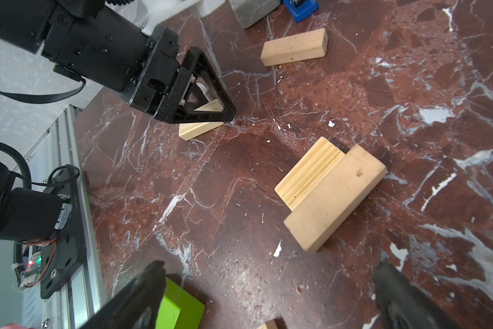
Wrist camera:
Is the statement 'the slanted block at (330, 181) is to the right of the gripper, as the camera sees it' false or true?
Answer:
True
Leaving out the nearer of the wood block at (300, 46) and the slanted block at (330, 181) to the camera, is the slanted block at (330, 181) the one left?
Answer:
No
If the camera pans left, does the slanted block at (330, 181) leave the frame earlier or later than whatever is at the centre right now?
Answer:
Earlier
